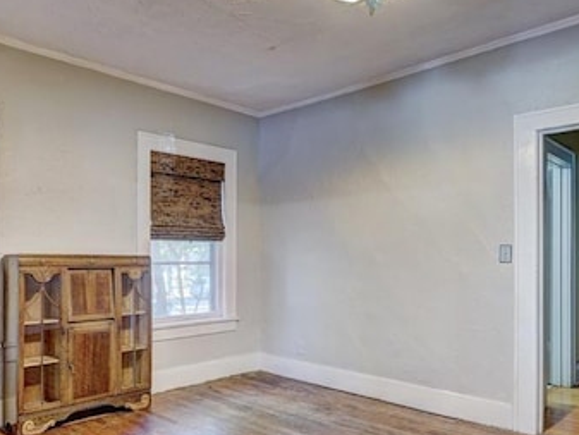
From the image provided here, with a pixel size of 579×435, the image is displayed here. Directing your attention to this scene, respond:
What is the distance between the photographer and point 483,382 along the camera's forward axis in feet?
11.9

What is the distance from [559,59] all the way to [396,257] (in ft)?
5.44

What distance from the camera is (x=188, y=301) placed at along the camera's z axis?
4408 millimetres

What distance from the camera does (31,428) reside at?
287 cm

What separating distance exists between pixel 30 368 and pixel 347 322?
2594mm

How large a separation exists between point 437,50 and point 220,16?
1.60 m

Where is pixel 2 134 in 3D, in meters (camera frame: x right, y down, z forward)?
(-1.96, -0.56, 3.15)

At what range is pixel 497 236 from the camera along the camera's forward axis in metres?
3.66

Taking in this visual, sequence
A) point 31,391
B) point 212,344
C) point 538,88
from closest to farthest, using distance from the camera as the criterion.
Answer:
point 31,391 → point 538,88 → point 212,344

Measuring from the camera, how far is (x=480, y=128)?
3.78m

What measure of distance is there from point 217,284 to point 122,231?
1.18 metres

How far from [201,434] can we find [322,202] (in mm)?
2328

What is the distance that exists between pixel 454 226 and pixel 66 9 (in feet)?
9.79

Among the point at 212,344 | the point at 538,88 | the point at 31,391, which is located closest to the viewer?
the point at 31,391

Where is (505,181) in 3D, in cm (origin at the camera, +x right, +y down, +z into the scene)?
(142, -22, 365)

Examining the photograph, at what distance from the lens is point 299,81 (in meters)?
4.27

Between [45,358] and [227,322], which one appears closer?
[45,358]

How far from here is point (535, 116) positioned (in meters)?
3.55

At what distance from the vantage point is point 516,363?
350 cm

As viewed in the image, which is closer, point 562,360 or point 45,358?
point 45,358

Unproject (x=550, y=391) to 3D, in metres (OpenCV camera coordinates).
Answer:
(2.23, 1.53, 4.61)

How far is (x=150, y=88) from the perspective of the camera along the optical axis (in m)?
4.15

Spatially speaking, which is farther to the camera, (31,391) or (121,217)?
(121,217)
